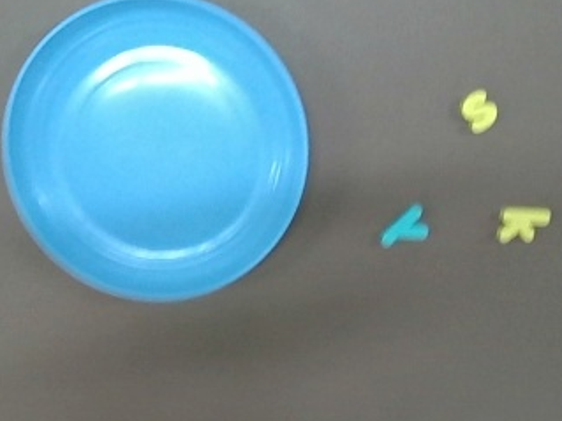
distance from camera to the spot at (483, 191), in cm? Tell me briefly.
The camera is 49 centimetres from the spot at (483, 191).
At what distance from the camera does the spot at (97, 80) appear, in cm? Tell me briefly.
About 45 centimetres from the camera.
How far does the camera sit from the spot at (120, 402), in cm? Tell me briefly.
About 50 centimetres from the camera.
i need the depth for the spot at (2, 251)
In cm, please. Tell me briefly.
Depth: 47 centimetres.
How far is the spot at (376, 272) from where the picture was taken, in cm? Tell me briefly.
Approximately 50 centimetres.
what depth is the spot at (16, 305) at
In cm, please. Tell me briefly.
The spot at (16, 305) sits about 48 centimetres away.
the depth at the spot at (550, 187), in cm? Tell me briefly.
The camera is 49 centimetres from the spot at (550, 187).
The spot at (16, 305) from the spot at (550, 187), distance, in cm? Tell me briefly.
Roughly 39 centimetres.
